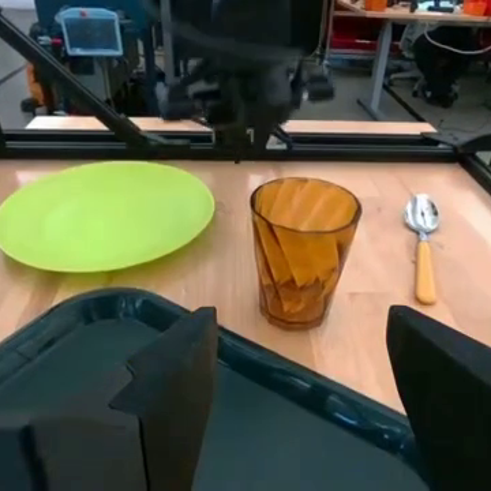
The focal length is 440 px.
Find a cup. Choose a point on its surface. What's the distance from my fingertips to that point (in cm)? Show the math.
Where the fingertips would meet: pixel (301, 322), depth ≈ 10.9 cm
Cup: pixel (306, 253), depth ≈ 32.4 cm
Ahead = object depth − fingertip depth = 32.4 − 10.9 = 21.5 cm
Right of the fingertips ≈ 2.4 cm
Down from the fingertips ≈ -1.4 cm
Distance = √(ahead² + right² + down²) = √(21.5² + 2.4² + (-1.4)²) = 21.7 cm
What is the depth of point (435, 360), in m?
0.081
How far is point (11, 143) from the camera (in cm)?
64.3
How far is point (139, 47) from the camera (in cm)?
252.4
